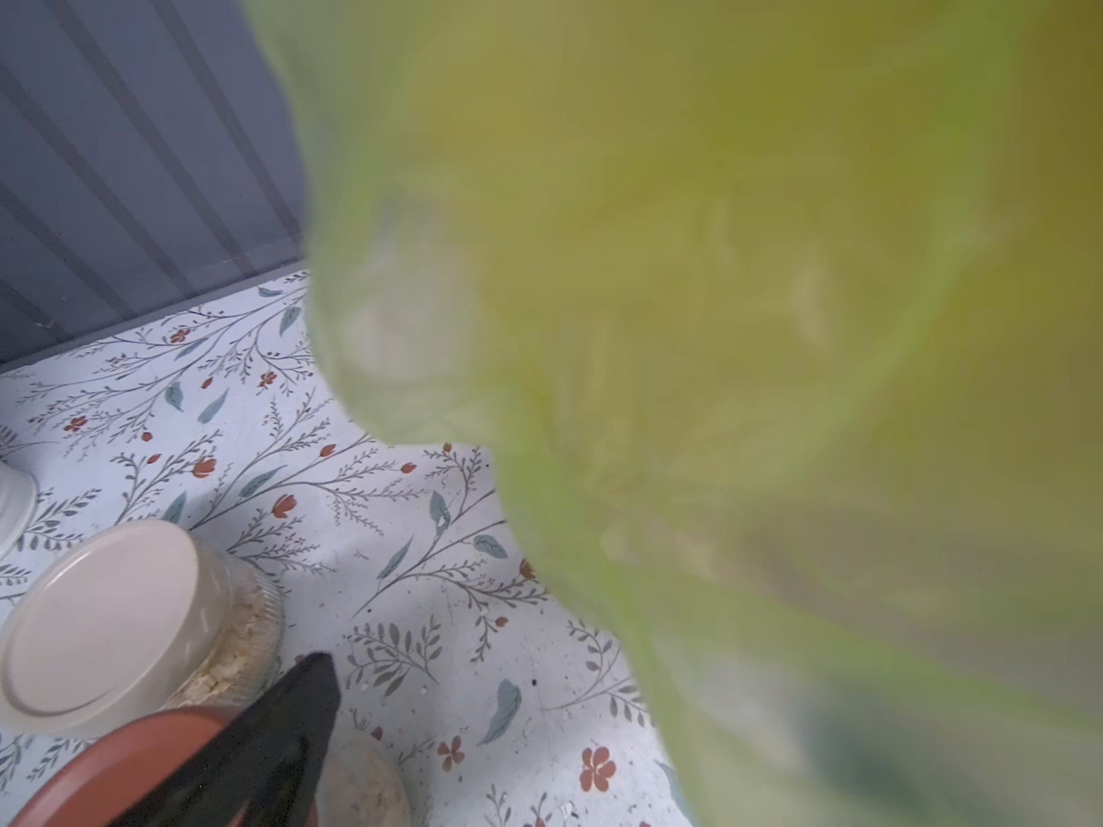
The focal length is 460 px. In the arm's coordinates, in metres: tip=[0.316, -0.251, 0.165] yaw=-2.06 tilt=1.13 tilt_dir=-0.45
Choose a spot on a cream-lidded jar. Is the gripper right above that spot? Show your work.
Cream-lidded jar: at (108, 628)
Where the gripper would land: (587, 742)
Error right in the image: about -0.192 m
Error up in the image: about 0.031 m
Image right, in the arm's axes = (cos(yaw), sin(yaw)) = (cos(-2.06), sin(-2.06)) = (-0.470, -0.883)
Image up, in the arm's axes = (-sin(yaw), cos(yaw)) = (0.883, -0.470)
Move = error right * image right + error up * image up = -0.192 * (-0.470, -0.883) + 0.031 * (0.883, -0.470) = (0.118, 0.155) m
Target = tip + move = (0.316, -0.251) + (0.118, 0.155) = (0.434, -0.096) m
Length of the move = sqrt(0.118^2 + 0.155^2) = 0.195 m
Lined up (within 0.02 m)? 0.195 >= 0.02, so no
